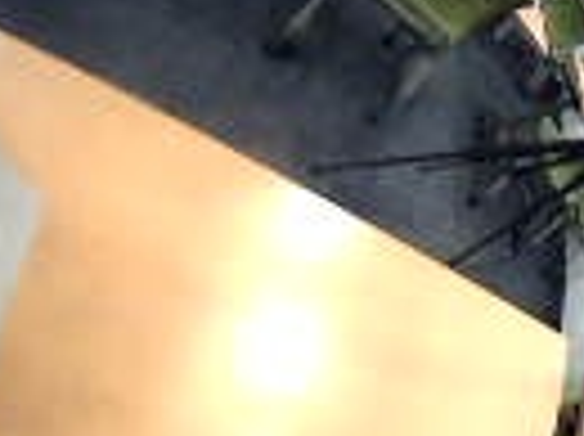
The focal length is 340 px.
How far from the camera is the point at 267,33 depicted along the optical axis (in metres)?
1.359

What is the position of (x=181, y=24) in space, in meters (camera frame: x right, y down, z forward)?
(-0.420, -0.746, 1.193)

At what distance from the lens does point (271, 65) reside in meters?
1.320

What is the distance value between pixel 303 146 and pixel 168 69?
556 millimetres

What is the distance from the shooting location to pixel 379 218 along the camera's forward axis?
1.367 meters

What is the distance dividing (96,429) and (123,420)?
2.6cm

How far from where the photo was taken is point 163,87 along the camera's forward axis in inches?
43.31

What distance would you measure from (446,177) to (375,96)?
1.756ft

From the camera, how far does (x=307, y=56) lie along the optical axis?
1.423m

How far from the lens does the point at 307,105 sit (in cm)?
133.5

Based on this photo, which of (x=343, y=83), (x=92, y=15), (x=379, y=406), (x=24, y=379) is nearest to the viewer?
(x=24, y=379)

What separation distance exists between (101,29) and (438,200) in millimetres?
1567

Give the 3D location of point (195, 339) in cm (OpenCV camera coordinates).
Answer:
(-8.8, 10.7, 28.6)

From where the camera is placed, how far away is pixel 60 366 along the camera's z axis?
23.1 centimetres

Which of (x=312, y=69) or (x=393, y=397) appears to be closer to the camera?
(x=393, y=397)

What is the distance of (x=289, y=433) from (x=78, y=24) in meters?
1.384

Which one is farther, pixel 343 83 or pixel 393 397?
pixel 343 83

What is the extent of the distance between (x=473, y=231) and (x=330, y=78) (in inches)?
40.58

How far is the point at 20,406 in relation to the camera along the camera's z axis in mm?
204

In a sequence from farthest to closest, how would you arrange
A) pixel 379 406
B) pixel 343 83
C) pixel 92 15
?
pixel 343 83
pixel 92 15
pixel 379 406

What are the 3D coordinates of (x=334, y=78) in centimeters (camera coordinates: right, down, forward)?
(17.8, -61.4, 144.3)

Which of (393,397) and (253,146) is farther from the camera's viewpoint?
(253,146)

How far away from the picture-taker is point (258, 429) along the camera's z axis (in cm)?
29.0
